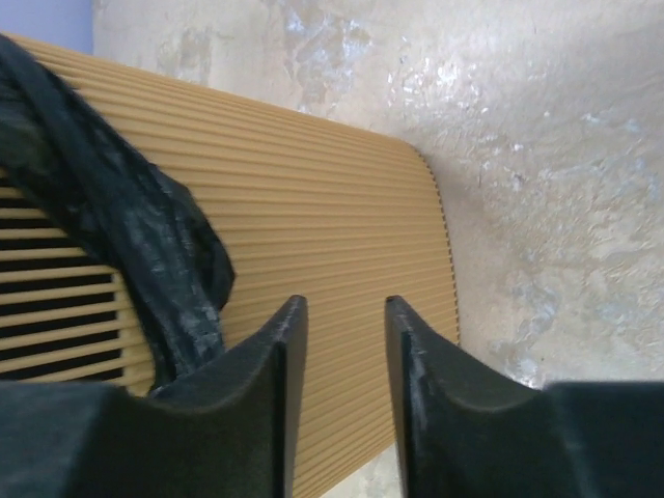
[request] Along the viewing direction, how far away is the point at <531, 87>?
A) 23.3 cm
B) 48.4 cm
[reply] A
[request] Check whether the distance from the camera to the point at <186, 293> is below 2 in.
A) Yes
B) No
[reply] B
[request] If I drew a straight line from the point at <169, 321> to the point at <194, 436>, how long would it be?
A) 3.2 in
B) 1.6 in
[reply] A
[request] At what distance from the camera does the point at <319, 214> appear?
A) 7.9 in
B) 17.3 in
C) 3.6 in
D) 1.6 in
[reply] A
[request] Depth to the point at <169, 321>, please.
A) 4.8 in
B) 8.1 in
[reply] A
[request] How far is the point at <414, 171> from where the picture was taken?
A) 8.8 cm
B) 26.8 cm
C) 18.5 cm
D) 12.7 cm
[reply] B
